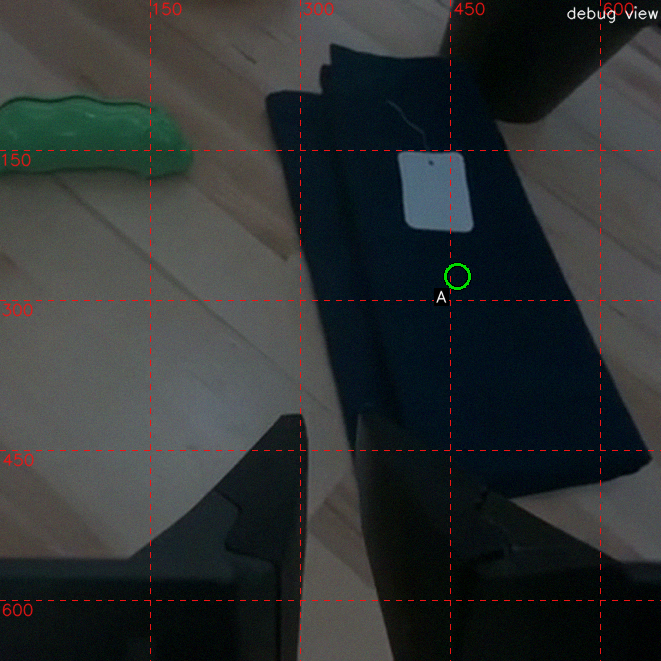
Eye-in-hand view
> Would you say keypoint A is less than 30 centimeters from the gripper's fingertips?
Yes.
